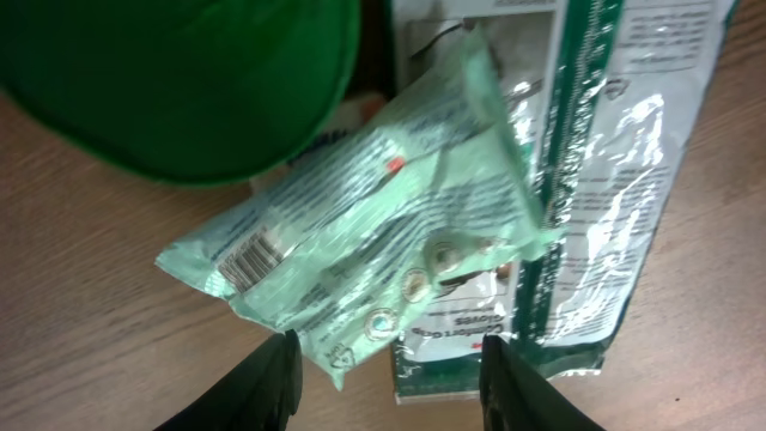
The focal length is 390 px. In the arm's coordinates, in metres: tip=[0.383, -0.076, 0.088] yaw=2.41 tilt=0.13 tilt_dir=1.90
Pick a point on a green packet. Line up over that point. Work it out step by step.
Green packet: pixel (336, 275)
Going straight down, the gripper lands at: (365, 260)
Offset right in the picture ≈ -0.010 m
Offset up in the picture ≈ -0.007 m
Picture right, in the arm's axes = (cos(yaw), sin(yaw)) = (cos(2.41), sin(2.41)) = (-0.744, 0.668)
Picture up, in the arm's axes = (-sin(yaw), cos(yaw)) = (-0.668, -0.744)
Move = offset right × picture right + offset up × picture up = -0.010 × (-0.744, 0.668) + (-0.007) × (-0.668, -0.744) = (0.012, -0.001) m
Goal = tip + move = (0.383, -0.076) + (0.012, -0.001) = (0.395, -0.077) m
Distance to move = √(0.012² + (-0.001)²) = 0.012 m
Already lined up (within 0.02 m)? 0.012 < 0.02, so yes
